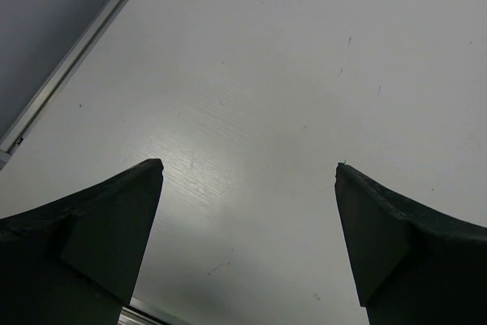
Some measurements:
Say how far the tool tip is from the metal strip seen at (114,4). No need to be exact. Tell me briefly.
That's about 38 cm.
